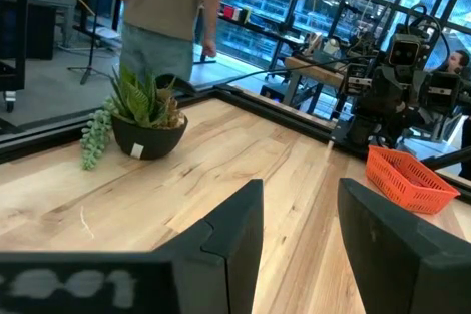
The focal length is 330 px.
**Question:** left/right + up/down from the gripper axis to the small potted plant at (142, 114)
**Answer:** 175 mm left, 57 mm down

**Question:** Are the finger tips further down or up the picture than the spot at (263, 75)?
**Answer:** Down

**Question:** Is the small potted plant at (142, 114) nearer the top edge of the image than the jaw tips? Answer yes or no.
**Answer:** Yes

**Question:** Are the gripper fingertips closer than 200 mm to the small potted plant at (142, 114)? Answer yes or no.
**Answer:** No

